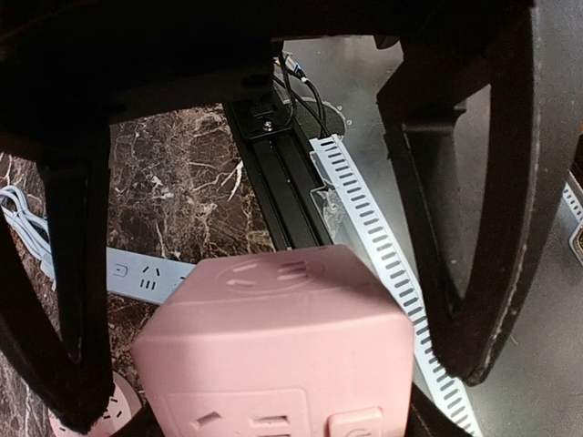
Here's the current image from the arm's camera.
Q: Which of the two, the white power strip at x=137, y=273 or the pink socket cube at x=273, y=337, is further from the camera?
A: The white power strip
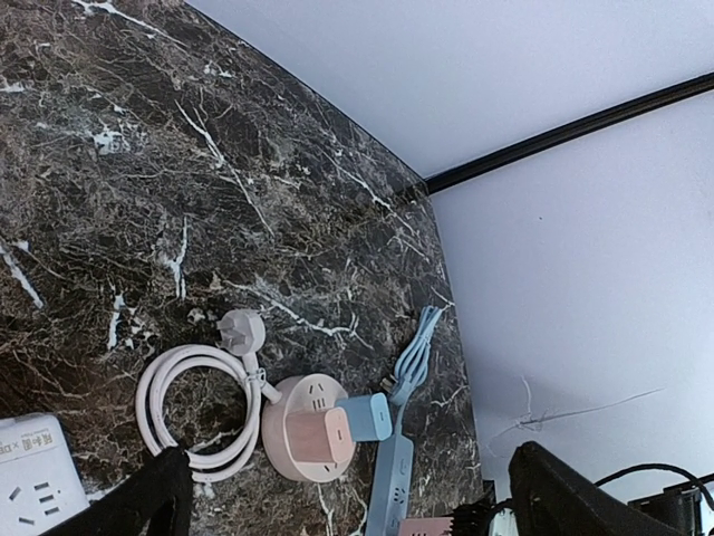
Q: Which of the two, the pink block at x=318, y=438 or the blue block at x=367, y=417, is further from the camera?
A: The blue block
